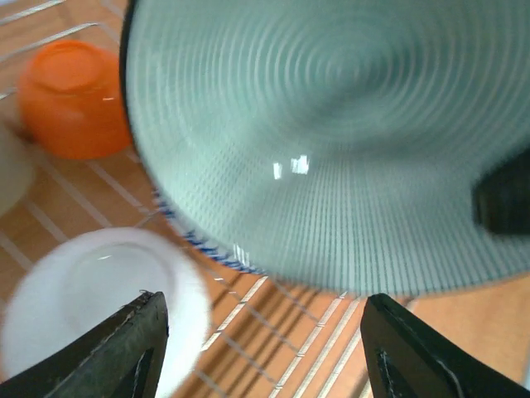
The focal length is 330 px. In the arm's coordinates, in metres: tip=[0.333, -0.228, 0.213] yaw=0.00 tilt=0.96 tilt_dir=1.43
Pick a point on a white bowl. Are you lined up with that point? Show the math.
White bowl: pixel (99, 290)
Going straight down, the gripper lands at: (217, 349)
Error right in the picture ≈ -0.070 m
Error up in the picture ≈ 0.019 m
Picture right, in the arm's axes = (cos(yaw), sin(yaw)) = (cos(0.00), sin(0.00)) = (1.000, 0.000)
Picture up, in the arm's axes = (-sin(yaw), cos(yaw)) = (0.000, 1.000)
Move = error right × picture right + error up × picture up = -0.070 × (1.000, 0.000) + 0.019 × (0.000, 1.000) = (-0.070, 0.019) m
Goal = tip + move = (0.333, -0.228) + (-0.070, 0.019) = (0.263, -0.209) m
Distance to move = √((-0.070)² + 0.019²) = 0.073 m
Lined up (within 0.02 m)? 0.073 ≥ 0.02, so no
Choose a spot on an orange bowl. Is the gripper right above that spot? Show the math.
Orange bowl: pixel (73, 99)
Going straight down, the gripper lands at: (217, 349)
Error right in the picture ≈ -0.139 m
Error up in the picture ≈ 0.177 m
Picture right, in the arm's axes = (cos(yaw), sin(yaw)) = (cos(0.00), sin(0.00)) = (1.000, 0.000)
Picture up, in the arm's axes = (-sin(yaw), cos(yaw)) = (0.000, 1.000)
Move = error right × picture right + error up × picture up = -0.139 × (1.000, 0.000) + 0.177 × (0.000, 1.000) = (-0.139, 0.177) m
Goal = tip + move = (0.333, -0.228) + (-0.139, 0.177) = (0.194, -0.051) m
Distance to move = √((-0.139)² + 0.177²) = 0.225 m
Lined up (within 0.02 m)? 0.225 ≥ 0.02, so no
